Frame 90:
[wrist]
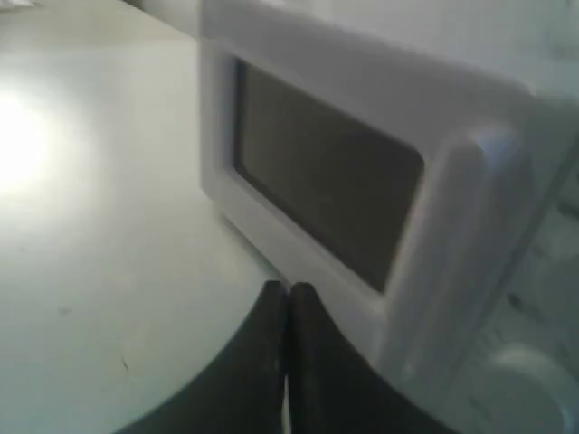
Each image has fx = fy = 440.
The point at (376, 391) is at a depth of 2.8 in.
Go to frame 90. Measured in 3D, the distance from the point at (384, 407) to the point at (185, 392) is 1.2 in.
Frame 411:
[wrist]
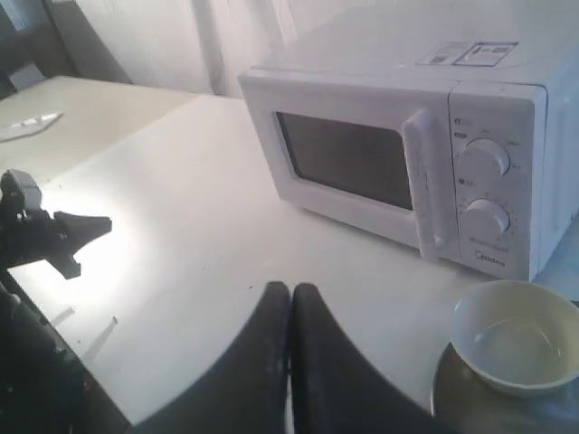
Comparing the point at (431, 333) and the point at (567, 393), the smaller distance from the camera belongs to the point at (567, 393).
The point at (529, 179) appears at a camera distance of 15.3 in.
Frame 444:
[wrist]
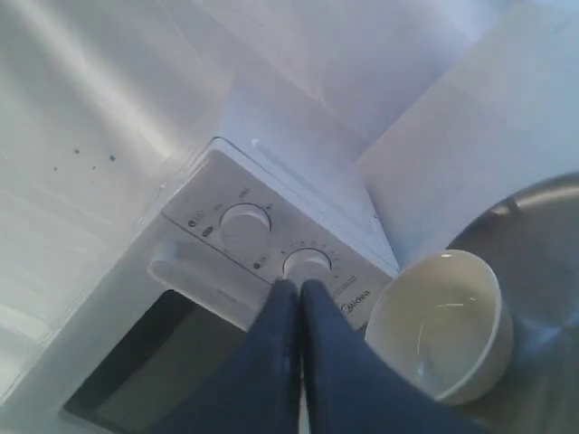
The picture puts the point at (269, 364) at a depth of 3.0 in.
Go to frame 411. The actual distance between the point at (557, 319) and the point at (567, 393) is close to 2.4 in.
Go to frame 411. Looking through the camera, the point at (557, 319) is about 15.5 in away.
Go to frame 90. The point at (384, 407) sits 2.6 in from the camera.
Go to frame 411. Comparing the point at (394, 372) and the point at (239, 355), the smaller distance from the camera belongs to the point at (239, 355).
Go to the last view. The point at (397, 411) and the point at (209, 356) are 18.9 in apart.
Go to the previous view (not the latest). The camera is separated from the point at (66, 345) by 25.2 in.
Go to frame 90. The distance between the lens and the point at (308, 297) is 4.2 in.
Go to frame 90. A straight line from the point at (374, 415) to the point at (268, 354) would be 0.9 in long.
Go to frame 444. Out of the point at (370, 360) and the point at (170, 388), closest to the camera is the point at (370, 360).
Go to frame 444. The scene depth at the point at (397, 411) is 2.5 in.
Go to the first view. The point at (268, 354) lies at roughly 3.2 in from the camera.
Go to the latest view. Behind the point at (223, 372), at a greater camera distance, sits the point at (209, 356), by 17.0 in.
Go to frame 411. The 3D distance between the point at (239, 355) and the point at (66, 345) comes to 26.1 in.
